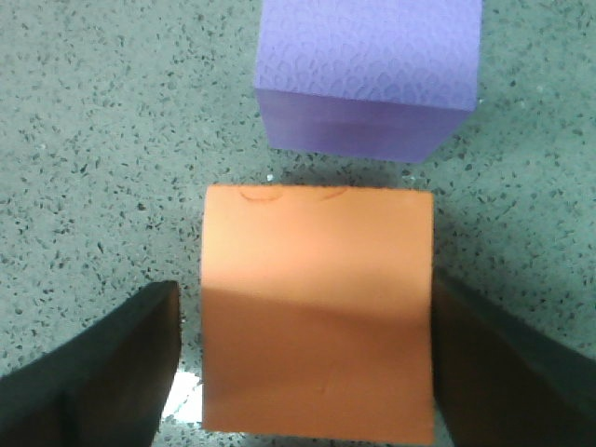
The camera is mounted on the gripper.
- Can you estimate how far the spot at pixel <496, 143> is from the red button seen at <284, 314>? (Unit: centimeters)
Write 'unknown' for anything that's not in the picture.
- unknown
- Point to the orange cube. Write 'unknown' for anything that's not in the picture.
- <318, 312>
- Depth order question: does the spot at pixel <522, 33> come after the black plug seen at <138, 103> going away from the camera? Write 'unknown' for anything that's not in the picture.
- unknown
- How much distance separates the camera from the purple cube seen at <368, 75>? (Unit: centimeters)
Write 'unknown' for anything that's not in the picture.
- ~12.4 centimetres
